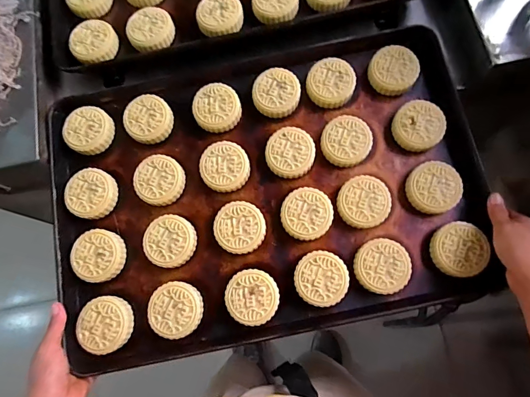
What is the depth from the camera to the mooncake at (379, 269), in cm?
49.0
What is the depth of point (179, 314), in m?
0.486
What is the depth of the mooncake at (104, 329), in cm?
49.2
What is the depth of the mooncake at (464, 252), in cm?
49.0
